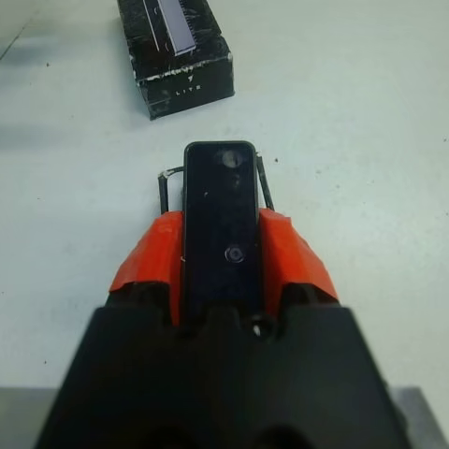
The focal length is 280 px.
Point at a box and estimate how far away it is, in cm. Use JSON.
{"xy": [181, 58], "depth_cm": 15.1}
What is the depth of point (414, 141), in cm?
14.5
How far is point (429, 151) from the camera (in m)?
0.142
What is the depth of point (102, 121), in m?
0.176
